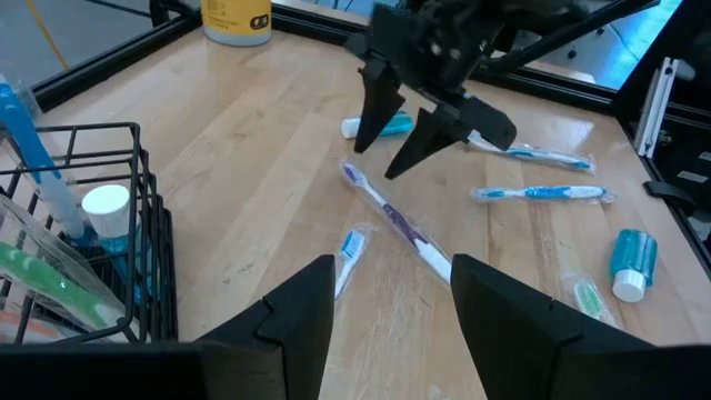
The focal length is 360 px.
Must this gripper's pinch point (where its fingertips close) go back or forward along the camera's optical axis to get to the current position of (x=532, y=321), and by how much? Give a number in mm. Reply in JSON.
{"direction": "back", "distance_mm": 44}

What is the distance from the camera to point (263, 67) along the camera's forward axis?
53.6cm

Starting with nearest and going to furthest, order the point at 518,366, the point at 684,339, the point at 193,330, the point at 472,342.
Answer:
the point at 518,366 → the point at 472,342 → the point at 193,330 → the point at 684,339

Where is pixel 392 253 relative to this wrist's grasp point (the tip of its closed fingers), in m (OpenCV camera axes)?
(0.021, 0.026, 0.215)

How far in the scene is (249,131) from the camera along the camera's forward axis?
41.9 cm

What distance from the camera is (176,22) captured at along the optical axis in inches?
22.11

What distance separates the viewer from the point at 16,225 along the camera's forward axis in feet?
0.485

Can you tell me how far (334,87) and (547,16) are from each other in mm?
336

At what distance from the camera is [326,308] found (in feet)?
0.290

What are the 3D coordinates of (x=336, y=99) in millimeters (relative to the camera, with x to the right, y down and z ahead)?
(-31, -145, 501)

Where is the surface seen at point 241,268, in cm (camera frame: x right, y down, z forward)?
(-9.4, 5.2, 29.0)

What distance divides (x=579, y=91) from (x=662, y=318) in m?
0.434

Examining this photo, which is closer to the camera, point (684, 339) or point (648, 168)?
point (684, 339)

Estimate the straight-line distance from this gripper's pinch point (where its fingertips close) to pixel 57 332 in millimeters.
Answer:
165

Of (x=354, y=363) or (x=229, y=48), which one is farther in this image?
(x=229, y=48)

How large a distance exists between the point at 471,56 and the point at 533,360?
0.267 m

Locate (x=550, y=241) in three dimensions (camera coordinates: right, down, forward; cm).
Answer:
(19.7, 3.9, 36.6)

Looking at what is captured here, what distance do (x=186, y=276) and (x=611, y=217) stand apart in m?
0.447

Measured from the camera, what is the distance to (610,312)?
315mm

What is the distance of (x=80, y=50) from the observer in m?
2.140

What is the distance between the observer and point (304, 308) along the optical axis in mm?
71

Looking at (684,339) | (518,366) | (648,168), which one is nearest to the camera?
(518,366)

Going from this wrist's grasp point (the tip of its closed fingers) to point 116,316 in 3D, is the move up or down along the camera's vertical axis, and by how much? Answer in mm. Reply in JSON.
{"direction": "down", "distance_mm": 37}

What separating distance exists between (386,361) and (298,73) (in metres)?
0.430

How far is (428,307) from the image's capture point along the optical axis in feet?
0.954

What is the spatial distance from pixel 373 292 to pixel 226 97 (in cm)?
32.6
